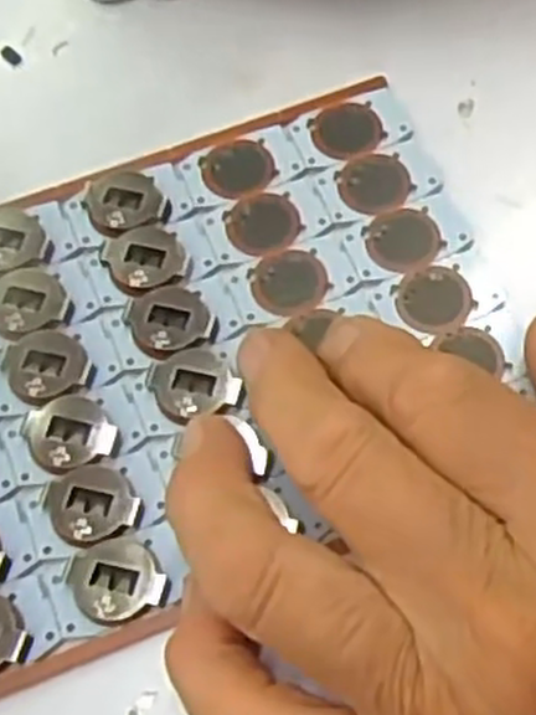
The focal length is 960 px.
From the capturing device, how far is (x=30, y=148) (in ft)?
0.861

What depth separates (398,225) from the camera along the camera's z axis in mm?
239

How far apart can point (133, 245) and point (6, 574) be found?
0.083 metres

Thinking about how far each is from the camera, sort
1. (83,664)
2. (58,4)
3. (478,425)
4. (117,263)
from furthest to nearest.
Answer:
(58,4) > (117,263) > (83,664) > (478,425)

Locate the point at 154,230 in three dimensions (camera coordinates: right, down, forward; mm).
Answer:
(-27, -31, 242)

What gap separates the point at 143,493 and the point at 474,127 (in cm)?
12.9

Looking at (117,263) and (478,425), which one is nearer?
(478,425)

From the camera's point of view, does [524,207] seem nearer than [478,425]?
No

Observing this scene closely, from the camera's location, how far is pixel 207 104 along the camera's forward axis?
264mm

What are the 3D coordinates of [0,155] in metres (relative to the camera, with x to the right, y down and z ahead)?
(-0.069, -0.052, 0.263)

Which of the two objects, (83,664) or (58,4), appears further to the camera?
(58,4)

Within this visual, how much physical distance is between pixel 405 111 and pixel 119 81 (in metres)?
0.078

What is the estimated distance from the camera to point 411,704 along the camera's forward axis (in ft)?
0.498

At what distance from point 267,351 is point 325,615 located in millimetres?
71

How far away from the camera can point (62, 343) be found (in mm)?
229

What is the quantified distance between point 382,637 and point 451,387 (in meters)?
0.047

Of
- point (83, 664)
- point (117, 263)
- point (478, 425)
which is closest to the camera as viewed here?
point (478, 425)

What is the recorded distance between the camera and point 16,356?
229 millimetres

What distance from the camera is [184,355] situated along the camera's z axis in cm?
22.6

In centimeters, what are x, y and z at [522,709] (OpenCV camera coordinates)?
(3.9, 5.4, 14.1)

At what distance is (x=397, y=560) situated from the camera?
159mm

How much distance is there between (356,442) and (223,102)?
0.128 m

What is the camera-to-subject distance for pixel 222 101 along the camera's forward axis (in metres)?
0.265
